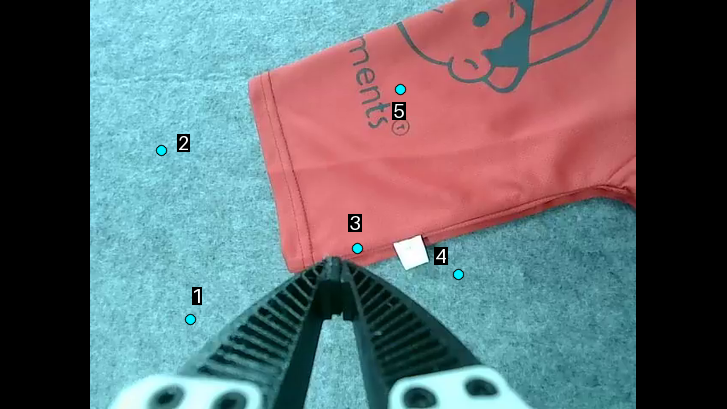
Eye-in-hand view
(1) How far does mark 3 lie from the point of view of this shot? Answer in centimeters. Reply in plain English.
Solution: It's roughly 24.4 centimetres from the lens.
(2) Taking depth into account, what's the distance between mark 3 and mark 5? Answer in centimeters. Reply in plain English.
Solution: Roughly 10.8 centimetres in a straight line.
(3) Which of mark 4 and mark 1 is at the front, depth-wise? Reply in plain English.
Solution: Should be mark 4.
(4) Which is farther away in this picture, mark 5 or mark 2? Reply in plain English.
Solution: Mark 2 lies farther out.
